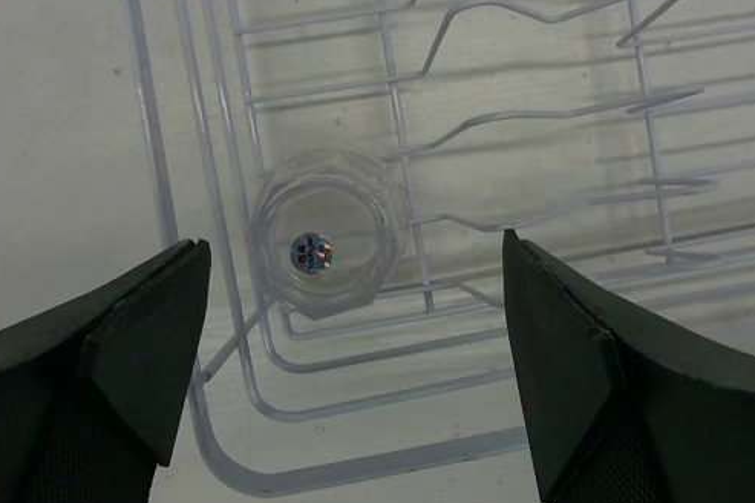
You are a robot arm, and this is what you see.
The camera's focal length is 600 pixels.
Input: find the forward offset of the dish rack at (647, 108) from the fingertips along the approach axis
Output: Roughly 136 mm.
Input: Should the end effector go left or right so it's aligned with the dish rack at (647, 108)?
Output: Easy: right.
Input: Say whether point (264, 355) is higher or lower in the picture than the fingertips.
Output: In the picture, point (264, 355) appears lower than the fingertips.
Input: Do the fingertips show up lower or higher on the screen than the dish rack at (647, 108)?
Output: The fingertips are lower in the image.
